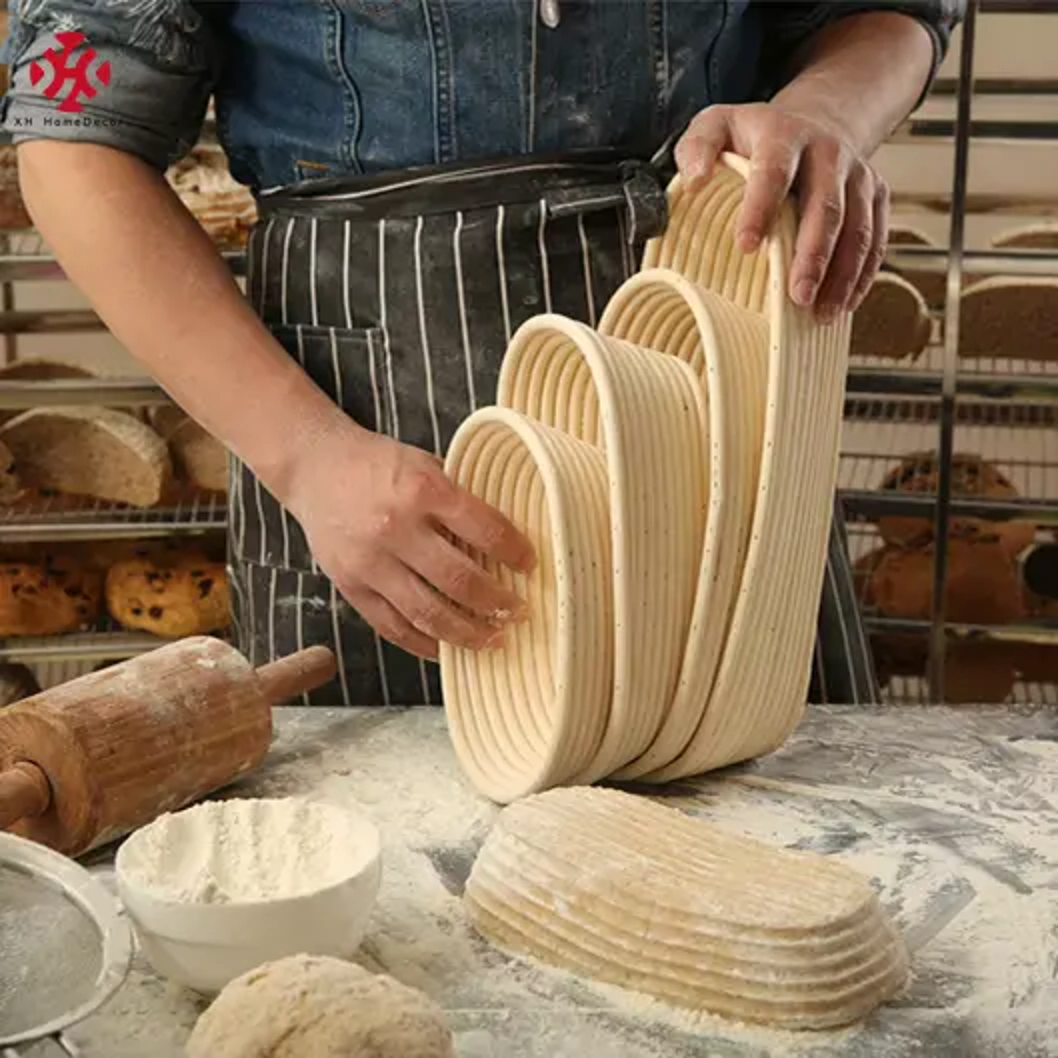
Please determine how far apart the white ceramic bowl at (253, 923) and the round bread loaf at (963, 589) are. Use m. Tell me briefly.
Answer: roughly 1.60 metres
need distance the flour-dusted apron at (435, 363) to the oval dough at (685, 913)
Use m. Tell me briefly.
Answer: Best guess: 0.58 metres.
